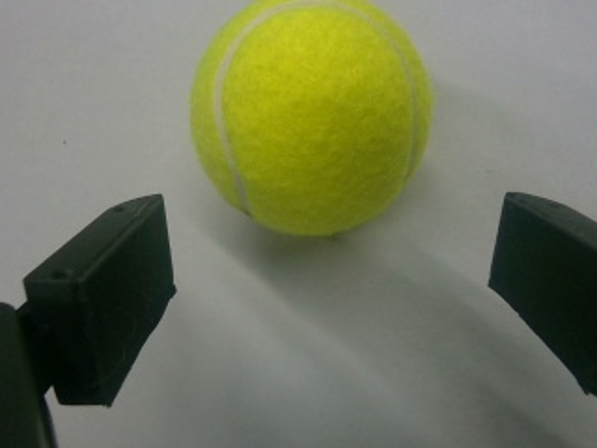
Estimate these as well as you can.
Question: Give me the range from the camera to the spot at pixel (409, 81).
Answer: 9.1 cm

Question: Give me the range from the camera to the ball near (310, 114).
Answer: 8.3 cm

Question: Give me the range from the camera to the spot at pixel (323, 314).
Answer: 12.4 cm

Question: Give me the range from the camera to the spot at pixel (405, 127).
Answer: 9.1 cm

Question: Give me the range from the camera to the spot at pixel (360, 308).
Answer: 12.2 cm

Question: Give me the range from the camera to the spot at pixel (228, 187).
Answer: 10.2 cm

